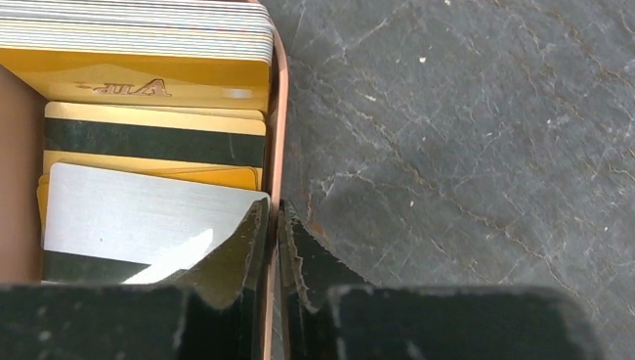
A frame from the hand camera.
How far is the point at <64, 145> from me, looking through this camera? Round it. Approximately 0.15 meters
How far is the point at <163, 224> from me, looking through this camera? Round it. Approximately 0.16 meters
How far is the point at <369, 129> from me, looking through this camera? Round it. Approximately 0.19 meters
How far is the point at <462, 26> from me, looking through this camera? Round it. Approximately 0.18 meters
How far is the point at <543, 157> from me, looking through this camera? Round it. Approximately 0.20 meters
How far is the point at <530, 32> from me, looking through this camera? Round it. Approximately 0.19 meters
